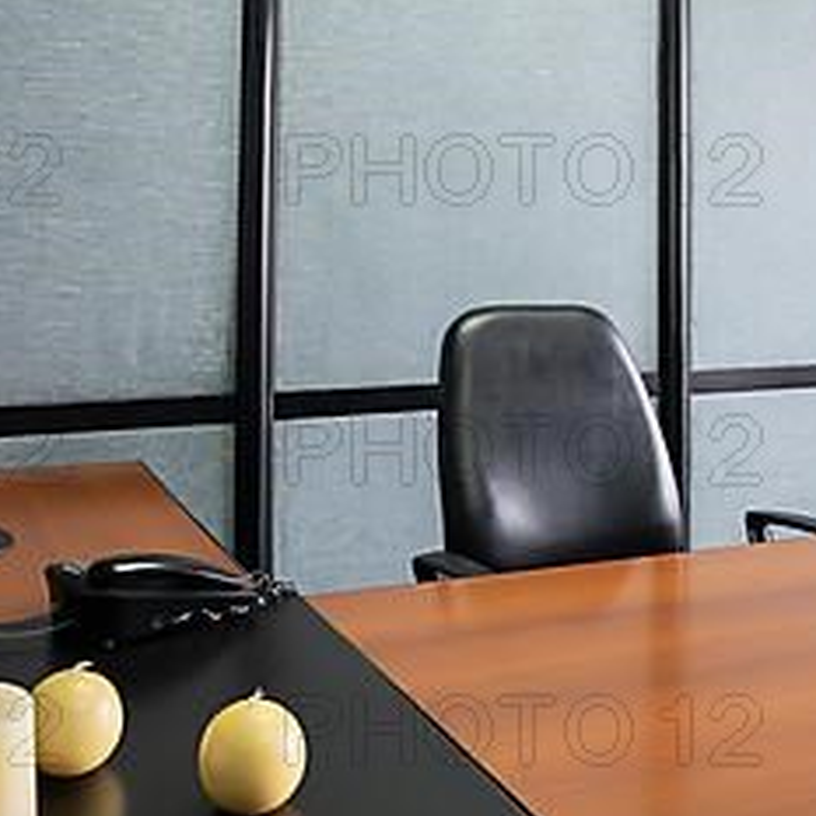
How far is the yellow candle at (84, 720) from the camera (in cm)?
116.7
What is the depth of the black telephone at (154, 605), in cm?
160.0
